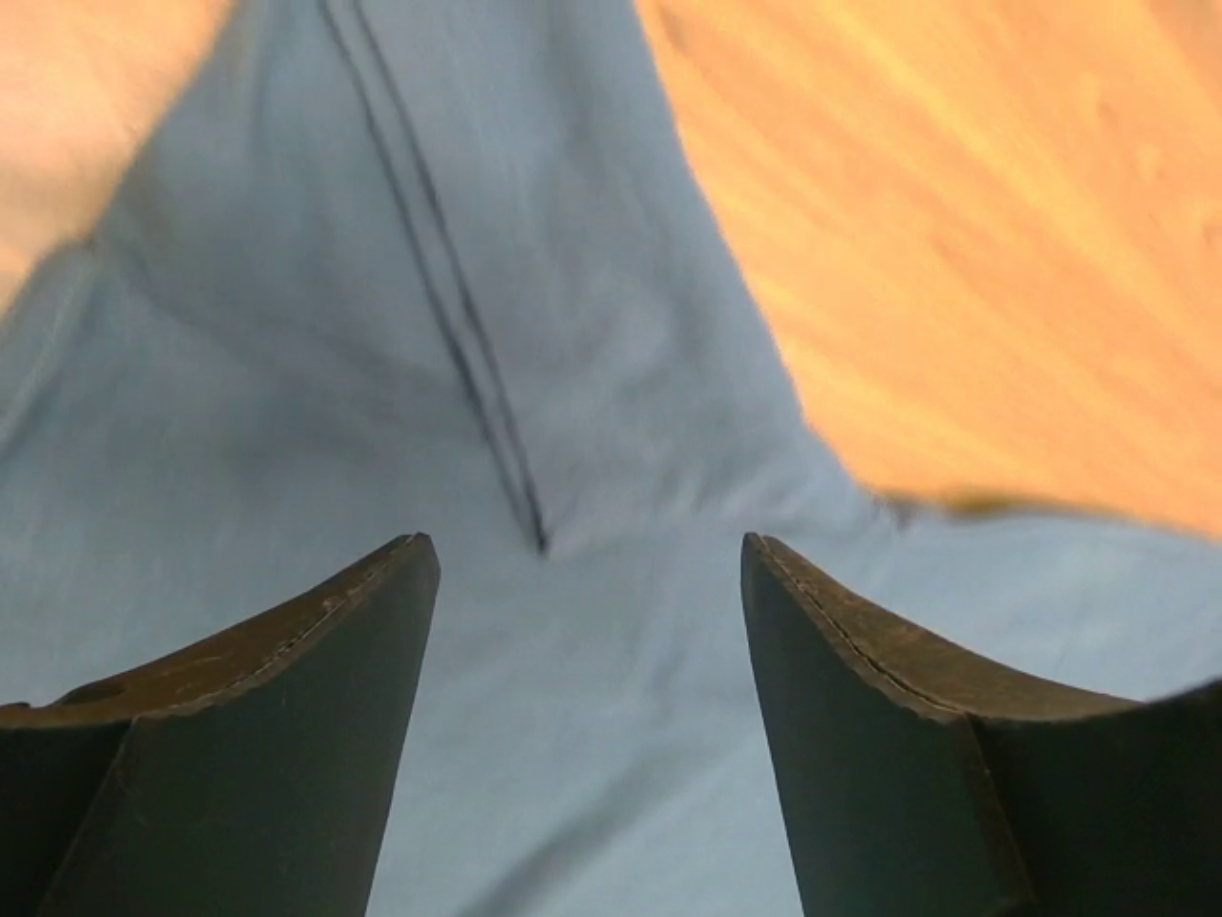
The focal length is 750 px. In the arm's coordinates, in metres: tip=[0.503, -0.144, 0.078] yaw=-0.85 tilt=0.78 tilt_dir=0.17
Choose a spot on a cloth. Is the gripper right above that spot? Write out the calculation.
Cloth: pixel (409, 281)
Where the gripper would land: (497, 484)
Offset right in the image ≈ -0.019 m
Offset up in the image ≈ 0.053 m
Image right, in the arm's axes = (cos(yaw), sin(yaw)) = (cos(-0.85), sin(-0.85)) = (0.660, -0.751)
Image up, in the arm's axes = (-sin(yaw), cos(yaw)) = (0.751, 0.660)
Move = offset right · image right + offset up · image up = -0.019 · (0.660, -0.751) + 0.053 · (0.751, 0.660) = (0.027, 0.049) m
New position = tip + move = (0.503, -0.144) + (0.027, 0.049) = (0.530, -0.095) m
Length of the move = √(0.027² + 0.049²) = 0.056 m
Lined up (within 0.02 m)? 0.056 ≥ 0.02, so no
